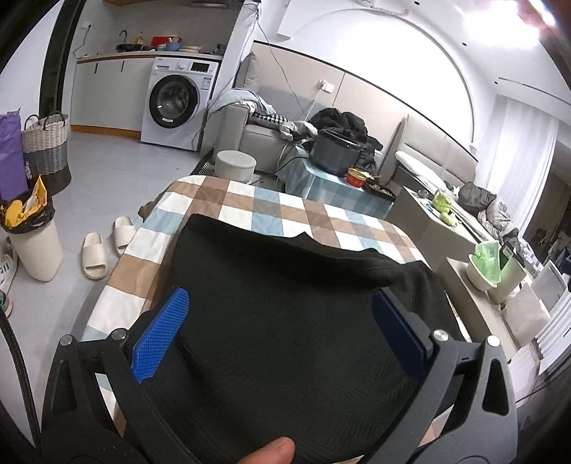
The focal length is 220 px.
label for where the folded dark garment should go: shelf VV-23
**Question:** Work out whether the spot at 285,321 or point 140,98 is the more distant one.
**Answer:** point 140,98

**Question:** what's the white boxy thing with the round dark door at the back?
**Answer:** it's a front-loading washing machine.

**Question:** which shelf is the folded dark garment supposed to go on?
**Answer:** shelf VV-23

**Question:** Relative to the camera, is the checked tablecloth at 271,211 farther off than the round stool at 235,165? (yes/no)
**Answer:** No.

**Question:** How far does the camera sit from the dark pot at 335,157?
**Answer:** Maybe 1.27 metres.

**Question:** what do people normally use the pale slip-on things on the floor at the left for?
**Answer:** wearing on your feet indoors

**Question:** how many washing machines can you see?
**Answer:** just one

